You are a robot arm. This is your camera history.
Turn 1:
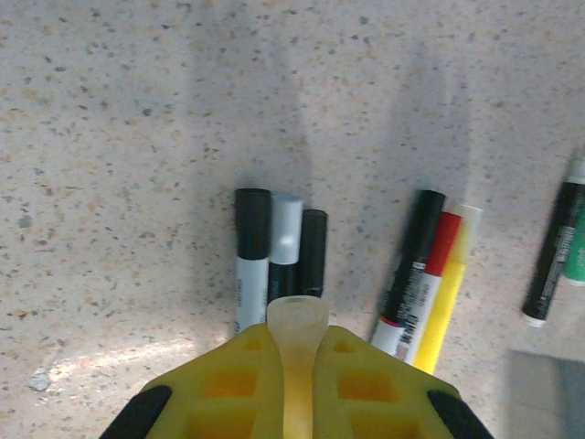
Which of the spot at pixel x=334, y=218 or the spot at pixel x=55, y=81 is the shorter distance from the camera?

spot at pixel x=55, y=81

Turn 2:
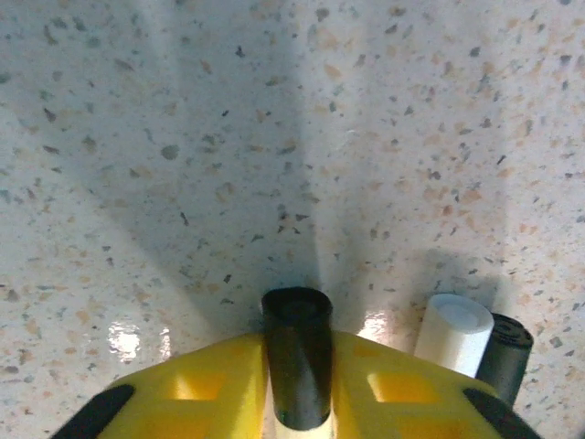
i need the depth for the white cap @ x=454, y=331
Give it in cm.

8.3

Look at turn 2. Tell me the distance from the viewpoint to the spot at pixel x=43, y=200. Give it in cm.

7.3

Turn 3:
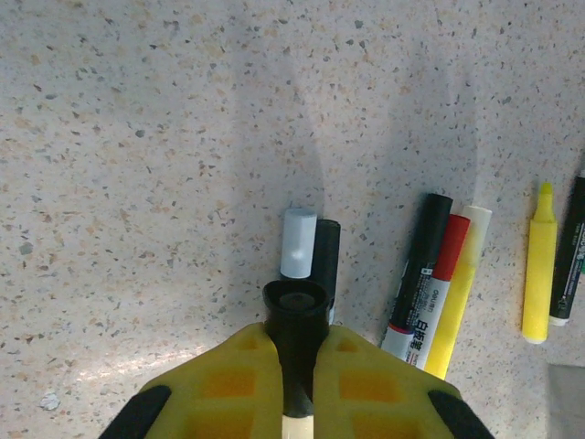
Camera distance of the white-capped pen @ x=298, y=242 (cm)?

16.6

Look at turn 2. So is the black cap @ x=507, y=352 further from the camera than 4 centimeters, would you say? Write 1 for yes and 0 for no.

1

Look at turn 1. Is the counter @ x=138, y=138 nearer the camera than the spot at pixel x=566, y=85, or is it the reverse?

counter @ x=138, y=138

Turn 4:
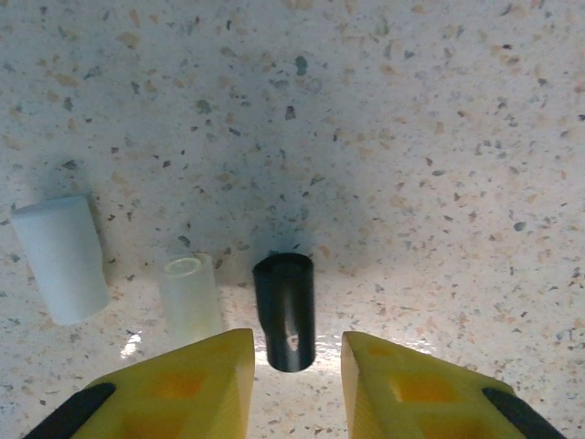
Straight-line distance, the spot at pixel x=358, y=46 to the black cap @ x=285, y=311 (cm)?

7.0

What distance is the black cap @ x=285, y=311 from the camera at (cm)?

9.1

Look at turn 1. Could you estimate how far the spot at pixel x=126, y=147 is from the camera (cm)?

14.3

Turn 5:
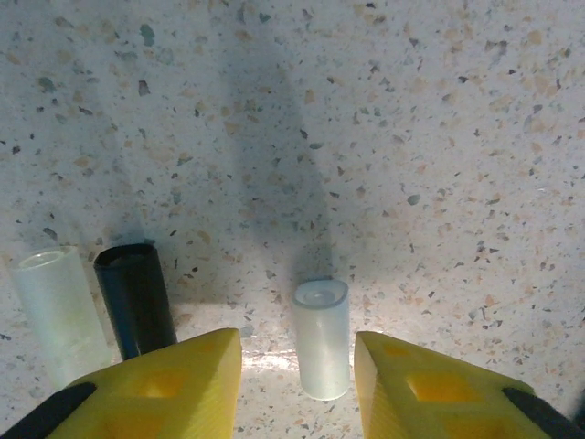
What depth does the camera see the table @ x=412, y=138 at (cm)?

9.5

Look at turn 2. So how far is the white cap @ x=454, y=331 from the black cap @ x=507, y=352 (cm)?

1.8

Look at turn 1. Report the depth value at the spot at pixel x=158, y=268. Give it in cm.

16.0

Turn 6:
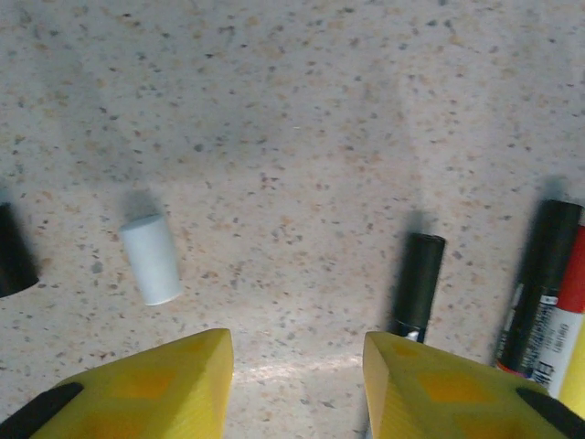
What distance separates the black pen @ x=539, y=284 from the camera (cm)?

15.5

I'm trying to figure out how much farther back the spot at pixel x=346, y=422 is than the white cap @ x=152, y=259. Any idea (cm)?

4.1

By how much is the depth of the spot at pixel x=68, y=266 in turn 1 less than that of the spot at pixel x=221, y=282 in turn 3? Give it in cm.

2.6

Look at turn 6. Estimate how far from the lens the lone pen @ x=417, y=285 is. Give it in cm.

14.8

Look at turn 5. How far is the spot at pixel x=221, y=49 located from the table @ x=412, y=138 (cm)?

5.3

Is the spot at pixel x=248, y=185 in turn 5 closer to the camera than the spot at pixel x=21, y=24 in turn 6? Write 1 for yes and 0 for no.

1

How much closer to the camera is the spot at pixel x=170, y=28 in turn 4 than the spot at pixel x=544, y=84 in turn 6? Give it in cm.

6.4

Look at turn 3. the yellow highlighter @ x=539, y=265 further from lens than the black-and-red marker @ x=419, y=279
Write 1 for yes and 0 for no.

1

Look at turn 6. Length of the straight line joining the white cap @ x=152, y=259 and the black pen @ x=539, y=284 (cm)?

16.3

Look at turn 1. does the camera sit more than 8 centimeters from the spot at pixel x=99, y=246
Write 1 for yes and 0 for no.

1

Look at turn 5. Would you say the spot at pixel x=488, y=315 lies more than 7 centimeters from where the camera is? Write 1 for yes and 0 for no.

1

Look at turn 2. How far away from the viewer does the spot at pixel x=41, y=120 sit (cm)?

6.8

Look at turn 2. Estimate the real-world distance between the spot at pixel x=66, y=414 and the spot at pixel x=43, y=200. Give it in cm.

5.7

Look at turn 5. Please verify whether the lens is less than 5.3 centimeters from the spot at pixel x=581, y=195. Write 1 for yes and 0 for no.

0

